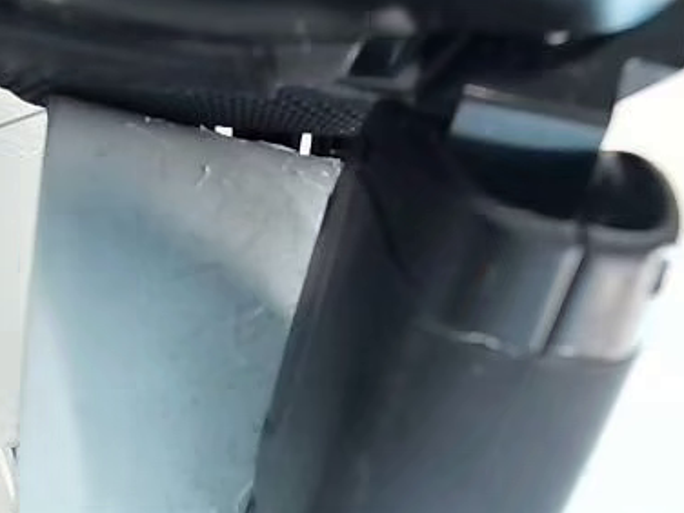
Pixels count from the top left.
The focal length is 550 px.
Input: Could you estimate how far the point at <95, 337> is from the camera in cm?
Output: about 7.9cm
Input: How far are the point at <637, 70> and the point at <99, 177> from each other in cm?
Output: about 6.7cm
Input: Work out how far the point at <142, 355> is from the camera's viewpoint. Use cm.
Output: about 8.1cm
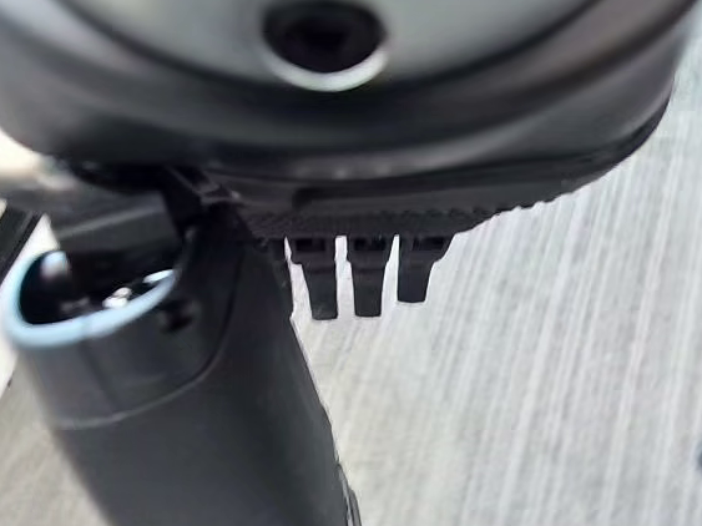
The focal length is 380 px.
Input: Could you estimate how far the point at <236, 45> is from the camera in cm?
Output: about 4.3cm
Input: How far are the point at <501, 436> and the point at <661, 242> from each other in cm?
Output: about 33.1cm
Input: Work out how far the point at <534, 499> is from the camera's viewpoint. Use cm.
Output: about 46.5cm
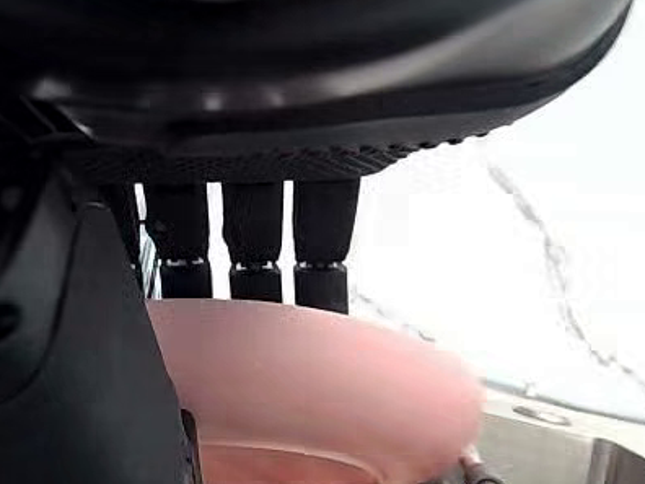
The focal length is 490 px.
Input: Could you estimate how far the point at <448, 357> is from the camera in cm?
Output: about 12.3cm
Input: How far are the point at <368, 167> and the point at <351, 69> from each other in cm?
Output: about 2.4cm
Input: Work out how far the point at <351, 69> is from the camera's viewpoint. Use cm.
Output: about 6.2cm
